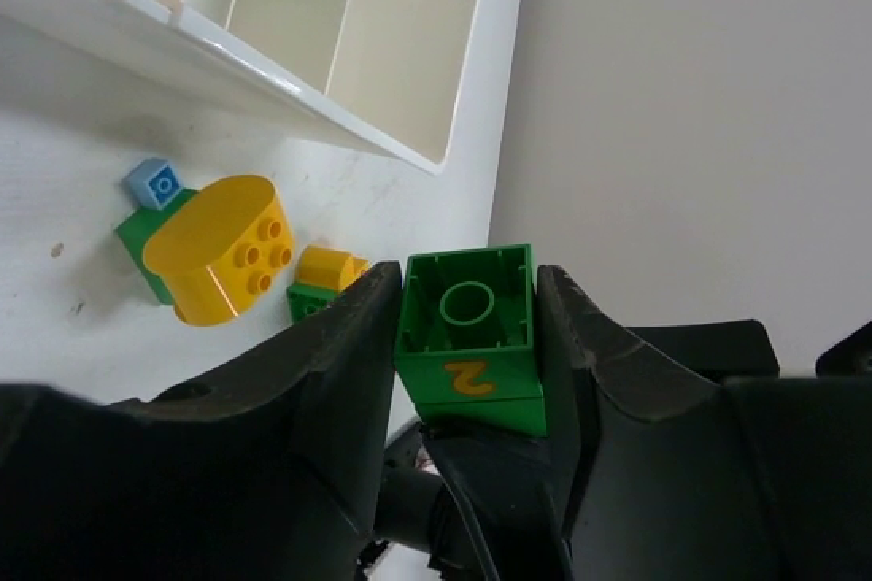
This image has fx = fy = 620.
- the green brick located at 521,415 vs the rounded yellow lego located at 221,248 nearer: the green brick
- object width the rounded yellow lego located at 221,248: 53 mm
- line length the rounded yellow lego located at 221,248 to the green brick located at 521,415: 151 mm
